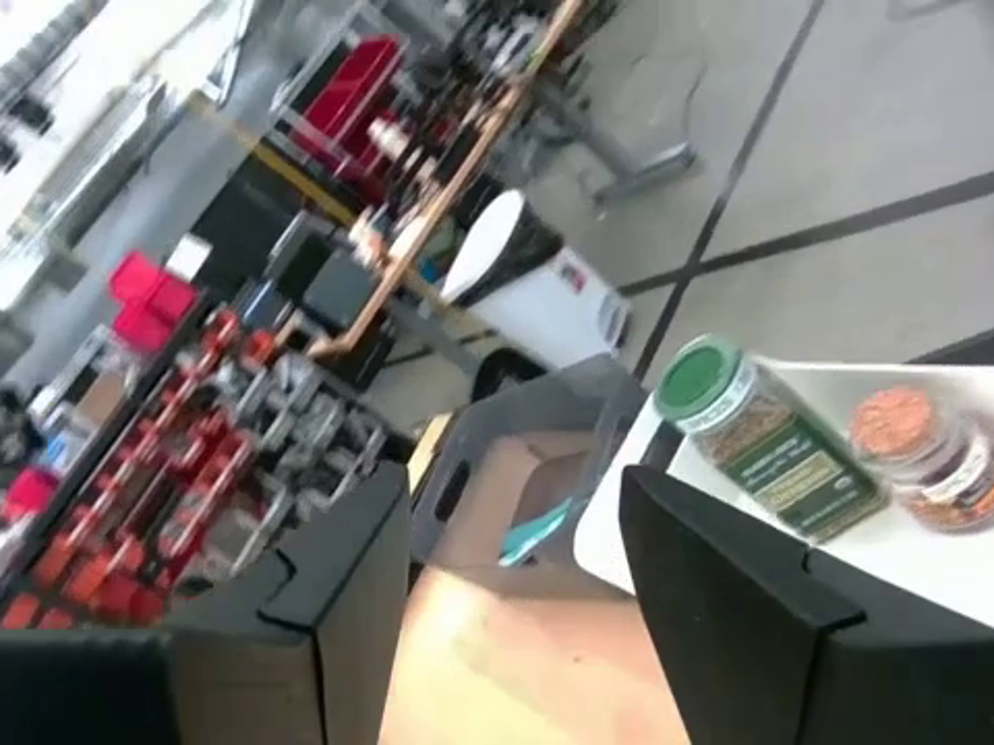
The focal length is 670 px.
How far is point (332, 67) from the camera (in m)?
4.95
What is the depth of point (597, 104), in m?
4.25
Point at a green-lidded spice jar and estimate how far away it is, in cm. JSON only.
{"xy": [723, 400], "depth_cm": 27.5}
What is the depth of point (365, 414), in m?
2.35
